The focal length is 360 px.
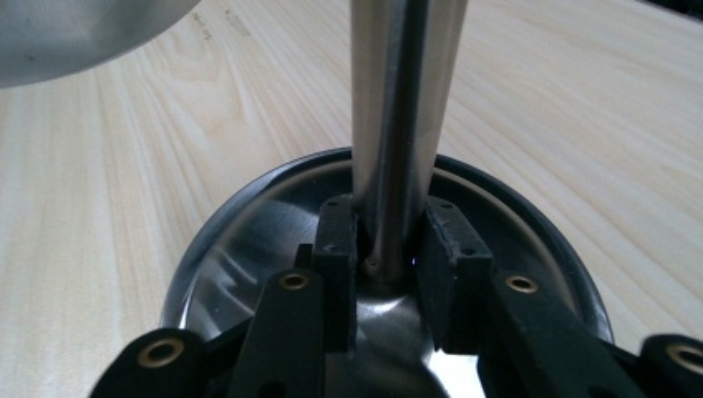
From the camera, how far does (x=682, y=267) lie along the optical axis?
0.436 feet

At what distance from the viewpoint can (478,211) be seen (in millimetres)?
134

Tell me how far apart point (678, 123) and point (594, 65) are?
0.06 metres

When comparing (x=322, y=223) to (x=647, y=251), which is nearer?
(x=322, y=223)

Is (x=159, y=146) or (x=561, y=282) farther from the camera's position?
(x=159, y=146)

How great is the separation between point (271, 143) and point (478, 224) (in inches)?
4.20

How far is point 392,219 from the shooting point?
3.06 inches

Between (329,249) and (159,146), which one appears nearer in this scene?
(329,249)

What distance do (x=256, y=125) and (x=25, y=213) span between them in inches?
4.19

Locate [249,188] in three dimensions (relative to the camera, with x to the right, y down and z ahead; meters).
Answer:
(-0.044, -0.005, 0.157)

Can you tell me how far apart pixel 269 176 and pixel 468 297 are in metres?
0.11

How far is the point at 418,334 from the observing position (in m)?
0.09

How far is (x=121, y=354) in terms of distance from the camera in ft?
0.17

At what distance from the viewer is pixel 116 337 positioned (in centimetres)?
11.7

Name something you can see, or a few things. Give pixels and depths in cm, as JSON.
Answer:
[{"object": "vertical post", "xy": [402, 125], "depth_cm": 5.8}]

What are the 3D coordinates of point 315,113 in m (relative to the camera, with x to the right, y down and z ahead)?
(-0.019, -0.046, 0.197)

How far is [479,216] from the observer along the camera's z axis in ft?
0.43

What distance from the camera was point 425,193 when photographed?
0.250 ft
